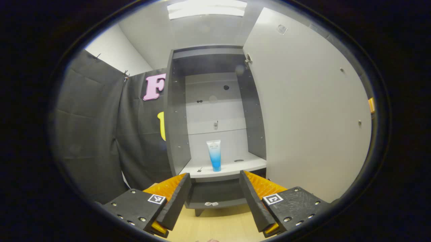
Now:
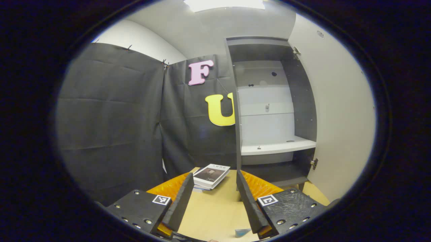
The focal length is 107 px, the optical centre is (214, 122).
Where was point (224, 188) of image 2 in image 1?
hidden
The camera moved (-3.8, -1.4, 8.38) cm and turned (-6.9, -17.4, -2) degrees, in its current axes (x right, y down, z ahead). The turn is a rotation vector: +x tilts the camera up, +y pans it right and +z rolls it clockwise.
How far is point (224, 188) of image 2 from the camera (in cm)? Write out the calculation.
Match in image 1: hidden, so can't triangulate
Depth: about 27.2 cm
